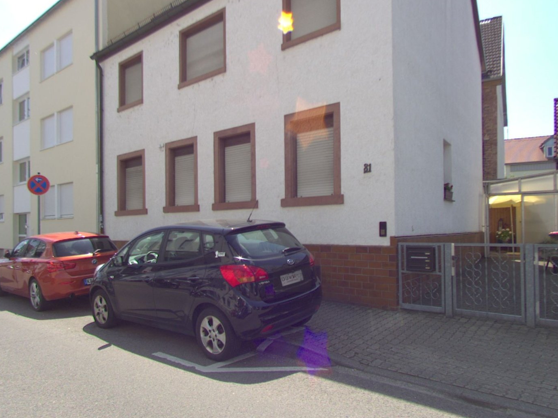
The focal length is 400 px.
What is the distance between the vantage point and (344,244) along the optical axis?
7.43 metres

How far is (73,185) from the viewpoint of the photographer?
14388 mm

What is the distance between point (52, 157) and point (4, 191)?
5.50 m

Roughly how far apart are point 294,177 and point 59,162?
11.2m

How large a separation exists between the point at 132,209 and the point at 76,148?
420cm

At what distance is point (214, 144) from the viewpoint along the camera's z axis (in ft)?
31.7

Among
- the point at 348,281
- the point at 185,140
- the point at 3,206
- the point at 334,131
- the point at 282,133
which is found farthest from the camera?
the point at 3,206

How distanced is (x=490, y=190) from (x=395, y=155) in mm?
9884

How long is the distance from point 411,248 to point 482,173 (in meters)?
9.76

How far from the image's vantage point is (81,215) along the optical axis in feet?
46.0

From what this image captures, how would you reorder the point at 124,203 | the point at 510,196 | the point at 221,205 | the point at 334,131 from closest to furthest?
the point at 334,131 < the point at 221,205 < the point at 124,203 < the point at 510,196

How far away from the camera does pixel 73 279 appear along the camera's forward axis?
24.1 ft

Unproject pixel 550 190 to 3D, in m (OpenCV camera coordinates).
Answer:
(9.03, -0.58, 13.89)

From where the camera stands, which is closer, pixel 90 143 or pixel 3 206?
pixel 90 143

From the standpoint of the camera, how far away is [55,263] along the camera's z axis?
7.05 metres

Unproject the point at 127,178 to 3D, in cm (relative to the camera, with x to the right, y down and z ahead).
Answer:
(-470, -90, 1237)

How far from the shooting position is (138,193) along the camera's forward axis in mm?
11937

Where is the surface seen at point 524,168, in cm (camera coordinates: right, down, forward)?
(2498, -398, 4232)

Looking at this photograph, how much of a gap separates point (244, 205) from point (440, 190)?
4.57 metres

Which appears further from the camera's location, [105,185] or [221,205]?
[105,185]

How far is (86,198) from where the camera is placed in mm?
13804

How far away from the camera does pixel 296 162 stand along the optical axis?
831 centimetres

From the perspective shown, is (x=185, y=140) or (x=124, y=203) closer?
(x=185, y=140)
